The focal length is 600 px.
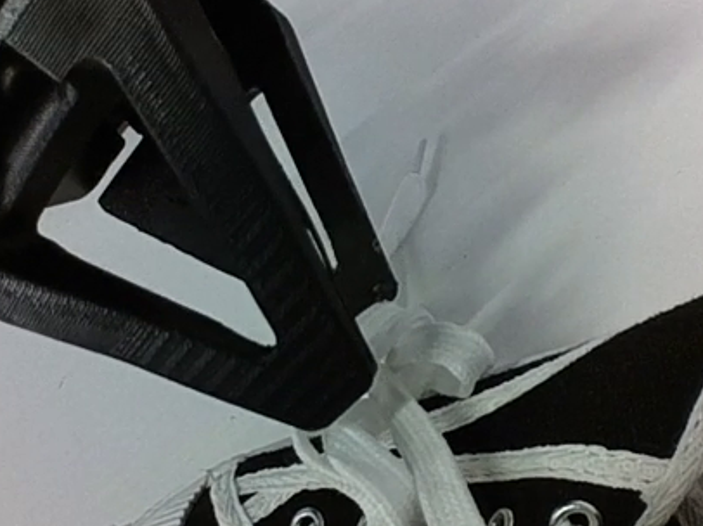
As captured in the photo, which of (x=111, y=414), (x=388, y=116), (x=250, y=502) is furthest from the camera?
(x=388, y=116)

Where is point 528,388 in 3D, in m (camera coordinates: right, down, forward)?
(0.033, 0.023, 0.105)

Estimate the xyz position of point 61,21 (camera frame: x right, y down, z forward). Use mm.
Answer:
(-38, -31, 67)

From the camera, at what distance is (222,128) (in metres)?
0.07

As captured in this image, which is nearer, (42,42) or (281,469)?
(42,42)

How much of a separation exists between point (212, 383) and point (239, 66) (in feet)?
0.26

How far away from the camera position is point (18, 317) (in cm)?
8.3

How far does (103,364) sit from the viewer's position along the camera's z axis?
23.2 centimetres

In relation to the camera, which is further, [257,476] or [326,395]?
[257,476]

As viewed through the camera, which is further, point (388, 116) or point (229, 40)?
point (388, 116)

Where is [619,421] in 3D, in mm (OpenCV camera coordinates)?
(43, 25, 87)

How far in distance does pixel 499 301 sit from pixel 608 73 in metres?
0.11

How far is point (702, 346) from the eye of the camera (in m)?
0.09

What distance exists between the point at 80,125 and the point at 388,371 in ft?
0.24

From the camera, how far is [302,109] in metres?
0.13

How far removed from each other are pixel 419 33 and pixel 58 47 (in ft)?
0.76

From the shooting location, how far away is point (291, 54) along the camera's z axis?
13.2 cm

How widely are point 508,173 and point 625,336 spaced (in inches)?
4.38

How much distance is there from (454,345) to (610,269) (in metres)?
0.07

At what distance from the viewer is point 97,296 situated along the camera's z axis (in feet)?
0.28

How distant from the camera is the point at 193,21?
0.247 feet

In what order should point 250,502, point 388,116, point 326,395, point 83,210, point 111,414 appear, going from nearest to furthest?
point 326,395 → point 250,502 → point 111,414 → point 388,116 → point 83,210

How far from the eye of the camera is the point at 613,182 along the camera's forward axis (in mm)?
182
